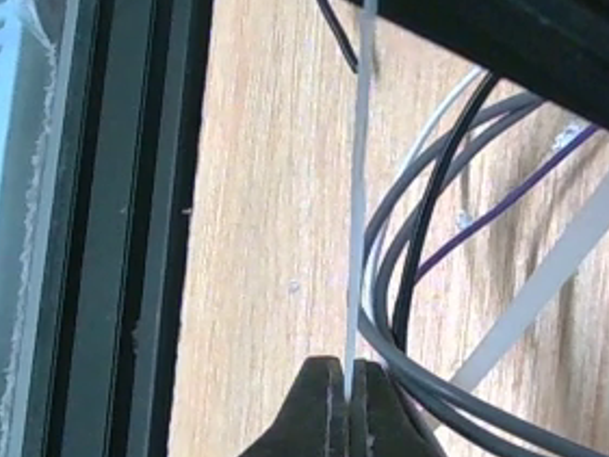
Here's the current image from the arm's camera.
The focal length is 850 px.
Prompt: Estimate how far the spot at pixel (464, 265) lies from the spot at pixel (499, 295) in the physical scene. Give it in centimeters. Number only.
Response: 1.2

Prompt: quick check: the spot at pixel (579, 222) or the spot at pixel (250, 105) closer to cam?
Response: spot at pixel (579, 222)

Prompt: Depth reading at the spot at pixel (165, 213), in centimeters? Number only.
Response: 25.8

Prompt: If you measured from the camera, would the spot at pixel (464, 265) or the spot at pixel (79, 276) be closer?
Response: spot at pixel (464, 265)

